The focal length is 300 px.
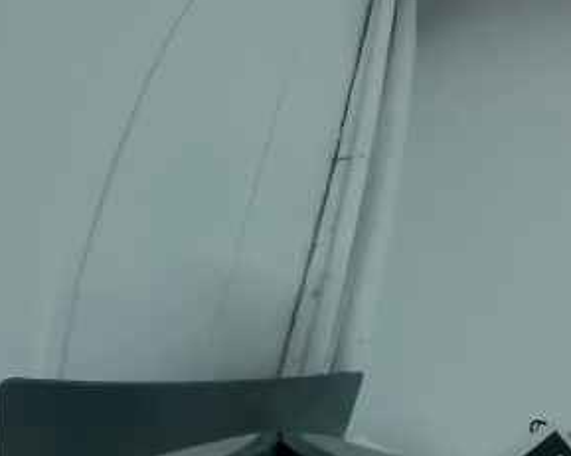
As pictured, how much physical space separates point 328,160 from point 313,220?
7.01 inches

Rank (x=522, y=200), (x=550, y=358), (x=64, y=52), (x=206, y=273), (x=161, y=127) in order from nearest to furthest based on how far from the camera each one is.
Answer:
1. (x=64, y=52)
2. (x=161, y=127)
3. (x=206, y=273)
4. (x=550, y=358)
5. (x=522, y=200)

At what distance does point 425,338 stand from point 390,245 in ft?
1.161

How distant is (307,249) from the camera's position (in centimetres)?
76.4

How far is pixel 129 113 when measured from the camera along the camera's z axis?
41.2cm

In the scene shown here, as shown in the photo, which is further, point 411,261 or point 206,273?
point 411,261

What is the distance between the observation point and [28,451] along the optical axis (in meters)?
0.192

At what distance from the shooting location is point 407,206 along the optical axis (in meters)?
1.089

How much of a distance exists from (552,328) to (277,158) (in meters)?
0.947

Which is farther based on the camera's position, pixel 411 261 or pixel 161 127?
pixel 411 261

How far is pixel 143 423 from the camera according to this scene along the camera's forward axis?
0.302 metres

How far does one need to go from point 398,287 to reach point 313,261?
41.8 cm

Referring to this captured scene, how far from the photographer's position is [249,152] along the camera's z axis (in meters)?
0.603

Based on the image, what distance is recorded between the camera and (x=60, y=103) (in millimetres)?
335

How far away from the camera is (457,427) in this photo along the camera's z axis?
72.7 centimetres

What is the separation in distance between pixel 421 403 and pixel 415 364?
13.3cm

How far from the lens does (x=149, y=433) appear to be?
30.7 centimetres

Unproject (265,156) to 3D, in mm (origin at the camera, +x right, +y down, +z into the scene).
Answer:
(-41, -151, 637)

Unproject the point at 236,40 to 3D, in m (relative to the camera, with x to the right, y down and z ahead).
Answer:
(-0.093, -0.374, 0.563)

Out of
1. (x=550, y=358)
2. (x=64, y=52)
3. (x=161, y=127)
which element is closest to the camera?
(x=64, y=52)

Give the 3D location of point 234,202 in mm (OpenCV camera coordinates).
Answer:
(-97, -50, 573)

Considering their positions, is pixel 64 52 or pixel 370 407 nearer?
pixel 64 52

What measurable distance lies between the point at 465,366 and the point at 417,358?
0.511 ft
